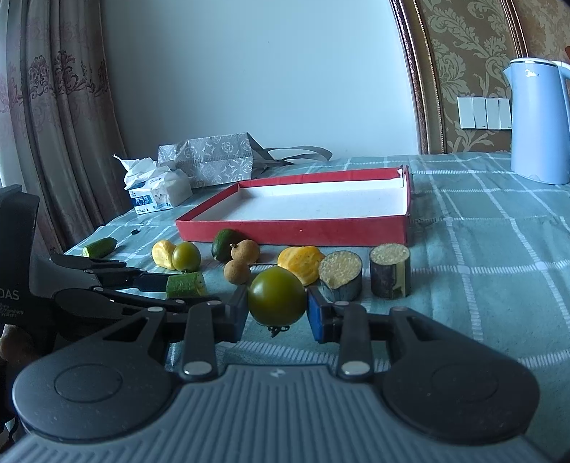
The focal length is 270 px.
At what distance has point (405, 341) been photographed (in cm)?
6.6

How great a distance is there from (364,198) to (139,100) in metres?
1.116

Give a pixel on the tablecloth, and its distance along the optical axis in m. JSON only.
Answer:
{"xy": [484, 284], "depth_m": 0.181}

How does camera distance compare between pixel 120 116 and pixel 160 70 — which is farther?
pixel 120 116

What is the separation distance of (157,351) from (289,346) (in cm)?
12.6

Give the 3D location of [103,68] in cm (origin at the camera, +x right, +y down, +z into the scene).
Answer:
(-89.1, -80.7, 91.9)

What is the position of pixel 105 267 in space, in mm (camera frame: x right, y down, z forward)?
(-165, 34, 207)

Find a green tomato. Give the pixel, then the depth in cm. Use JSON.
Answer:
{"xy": [277, 301], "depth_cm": 12.3}

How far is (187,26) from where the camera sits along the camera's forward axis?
0.772 metres

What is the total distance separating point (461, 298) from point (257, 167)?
0.568m

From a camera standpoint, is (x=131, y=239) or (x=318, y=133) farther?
(x=318, y=133)

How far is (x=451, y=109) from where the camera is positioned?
57.6 cm

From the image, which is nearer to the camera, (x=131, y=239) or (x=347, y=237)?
(x=347, y=237)

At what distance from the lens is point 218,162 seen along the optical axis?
2.121ft

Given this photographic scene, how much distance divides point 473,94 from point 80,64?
1.451 m

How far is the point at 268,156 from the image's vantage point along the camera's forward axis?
719mm

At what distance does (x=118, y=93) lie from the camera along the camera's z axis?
100.2 centimetres

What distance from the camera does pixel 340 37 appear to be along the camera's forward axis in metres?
0.656

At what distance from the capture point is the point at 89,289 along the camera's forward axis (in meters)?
0.153
